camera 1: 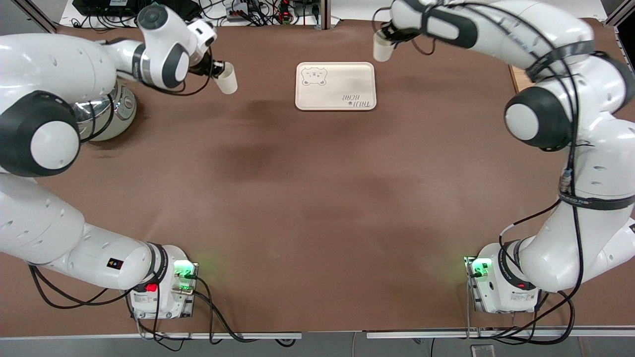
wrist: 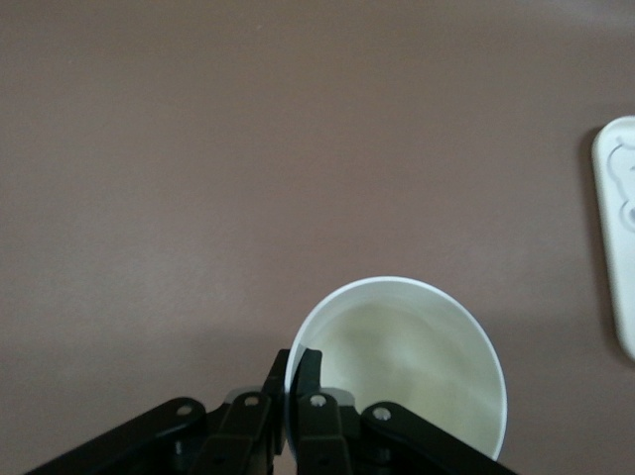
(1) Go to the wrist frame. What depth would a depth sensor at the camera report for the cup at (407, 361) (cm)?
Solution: The range from the camera to the cup at (407, 361) is 18.5 centimetres.
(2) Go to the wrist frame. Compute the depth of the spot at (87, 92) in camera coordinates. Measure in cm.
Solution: The picture puts the spot at (87, 92) at a depth of 34.2 centimetres.
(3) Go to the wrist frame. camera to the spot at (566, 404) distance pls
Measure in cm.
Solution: The spot at (566, 404) sits 31.1 centimetres from the camera.
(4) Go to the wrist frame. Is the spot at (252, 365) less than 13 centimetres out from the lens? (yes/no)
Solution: No.
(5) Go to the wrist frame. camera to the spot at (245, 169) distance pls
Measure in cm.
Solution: Looking through the camera, the spot at (245, 169) is about 33.6 centimetres away.
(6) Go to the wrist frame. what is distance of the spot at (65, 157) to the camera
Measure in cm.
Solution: The spot at (65, 157) has a depth from the camera of 33.2 centimetres.
